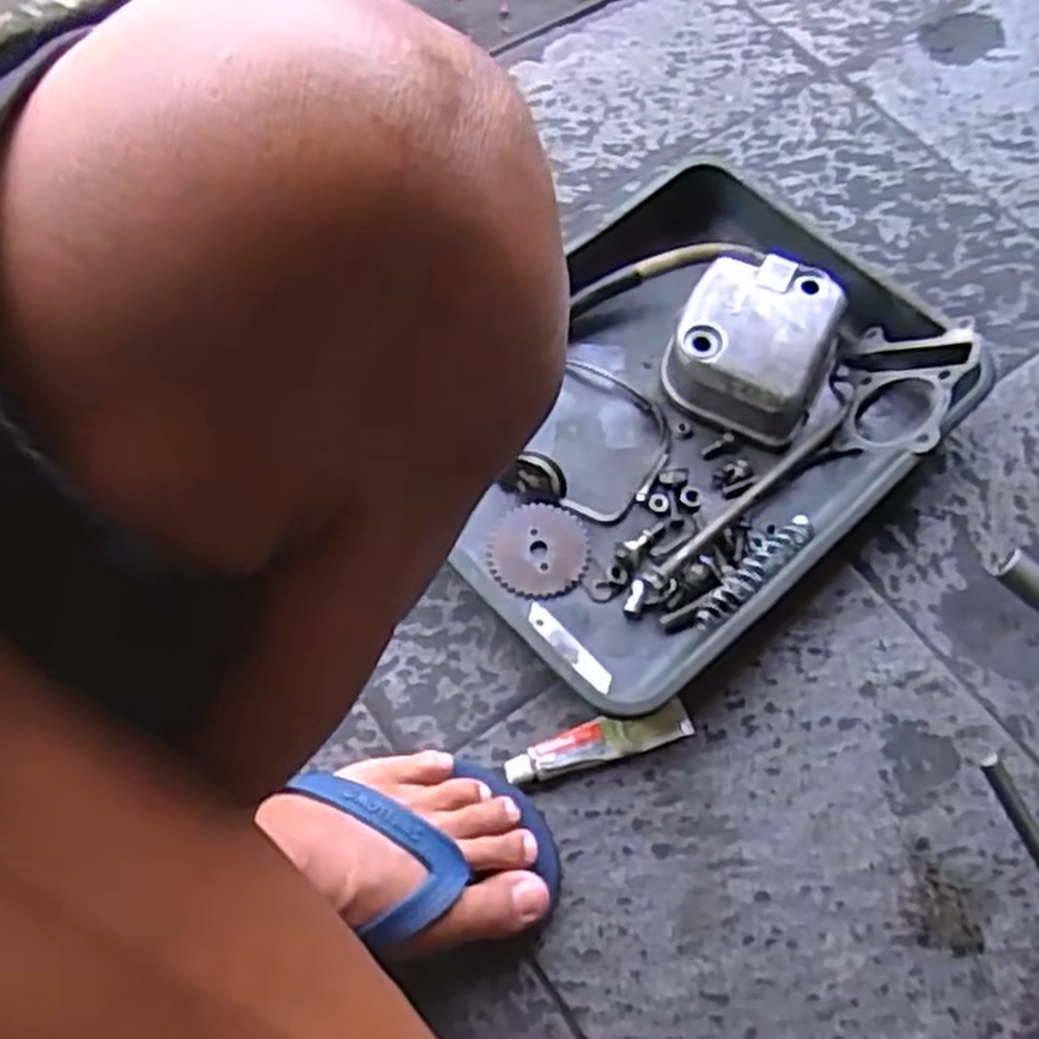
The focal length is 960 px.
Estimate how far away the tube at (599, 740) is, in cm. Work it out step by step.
Opposite edges: (503, 768), (687, 715)
Actual size: about 11.1 cm
Apparent size = sqrt((687 - 503)^2 + (768 - 715)^2) = 191 px
Distance from the camera = focal length * actual size / apparent size = 960 * 11.1 / 191 = 55.8 cm
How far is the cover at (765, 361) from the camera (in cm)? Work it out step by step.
Opposite edges: (793, 260), (724, 430)
Actual size: about 12.3 cm
Apparent size = sqrt((793 - 724)^2 + (430 - 260)^2) = 183 px
Distance from the camera = focal length * actual size / apparent size = 960 * 12.3 / 183 = 64.5 cm
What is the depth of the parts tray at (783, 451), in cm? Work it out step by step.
Opposite edges: (487, 606), (845, 251)
Actual size: about 32.8 cm
Apparent size = sqrt((845 - 487)^2 + (606 - 251)^2) = 504 px
Distance from the camera = focal length * actual size / apparent size = 960 * 32.8 / 504 = 62.5 cm
